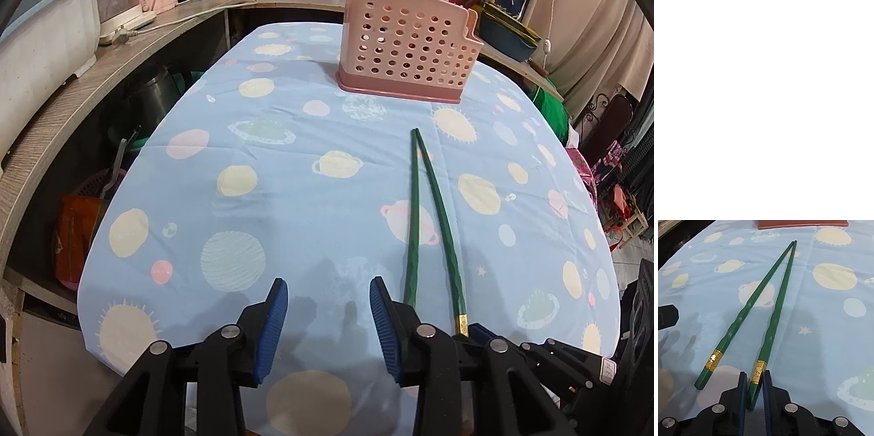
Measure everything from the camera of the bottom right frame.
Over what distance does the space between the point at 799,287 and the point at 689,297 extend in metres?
0.147

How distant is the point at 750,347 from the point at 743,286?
3.34 inches

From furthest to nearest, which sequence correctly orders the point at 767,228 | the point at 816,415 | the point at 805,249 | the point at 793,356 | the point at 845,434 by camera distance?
the point at 767,228, the point at 805,249, the point at 793,356, the point at 816,415, the point at 845,434

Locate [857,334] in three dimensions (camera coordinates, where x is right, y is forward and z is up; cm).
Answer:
(8.2, 12.9, -0.5)

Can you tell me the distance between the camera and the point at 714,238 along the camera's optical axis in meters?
0.317

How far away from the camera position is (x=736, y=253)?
24.6 cm

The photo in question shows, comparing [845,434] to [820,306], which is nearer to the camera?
[845,434]

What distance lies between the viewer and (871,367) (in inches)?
4.33

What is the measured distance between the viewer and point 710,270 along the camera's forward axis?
0.233 metres

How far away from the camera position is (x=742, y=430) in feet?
0.223

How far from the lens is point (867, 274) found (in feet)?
0.542

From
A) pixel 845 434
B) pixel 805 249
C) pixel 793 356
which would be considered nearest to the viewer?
pixel 845 434

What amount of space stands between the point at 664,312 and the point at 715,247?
0.225 m

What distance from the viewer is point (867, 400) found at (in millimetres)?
97

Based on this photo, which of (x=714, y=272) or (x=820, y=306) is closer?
(x=820, y=306)

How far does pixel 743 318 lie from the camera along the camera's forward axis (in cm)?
16.3

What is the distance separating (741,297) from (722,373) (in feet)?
0.291

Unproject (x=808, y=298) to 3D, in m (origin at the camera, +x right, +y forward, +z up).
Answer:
(0.043, 0.162, 0.030)

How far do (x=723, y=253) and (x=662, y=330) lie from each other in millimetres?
164

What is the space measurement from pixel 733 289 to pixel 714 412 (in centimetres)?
15.3

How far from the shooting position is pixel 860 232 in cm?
22.4

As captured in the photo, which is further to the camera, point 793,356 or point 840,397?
point 793,356

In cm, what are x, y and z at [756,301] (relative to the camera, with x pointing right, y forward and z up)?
(-1.0, 17.4, 2.8)
